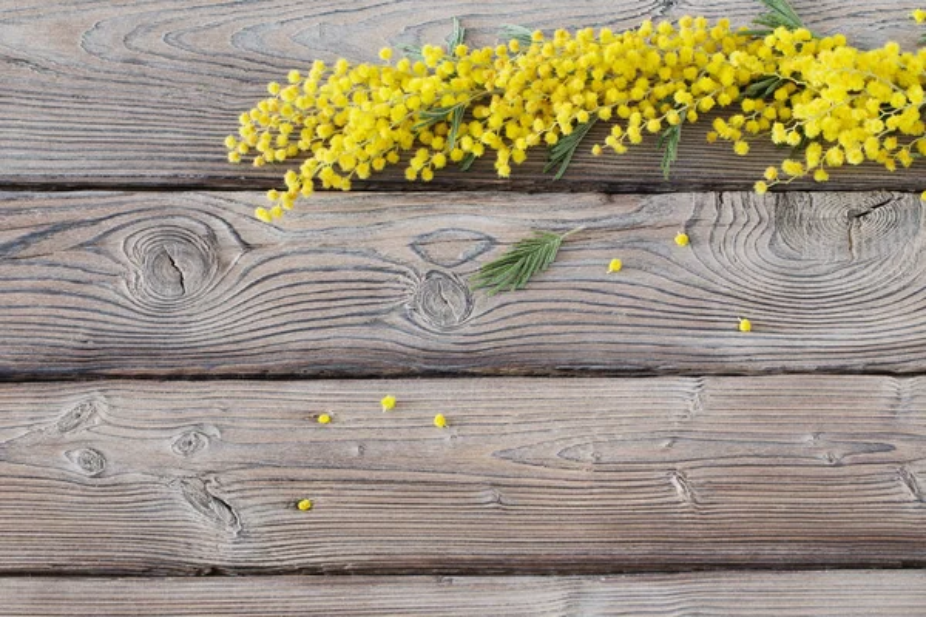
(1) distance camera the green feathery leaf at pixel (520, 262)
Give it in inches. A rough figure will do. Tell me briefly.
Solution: 31 inches or so.
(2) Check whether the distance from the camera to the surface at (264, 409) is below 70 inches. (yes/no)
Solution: Yes.
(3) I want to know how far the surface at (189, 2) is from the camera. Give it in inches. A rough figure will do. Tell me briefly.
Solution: Depth: 32 inches.
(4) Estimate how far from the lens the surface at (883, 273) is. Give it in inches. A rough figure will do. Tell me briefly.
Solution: 31 inches, roughly.
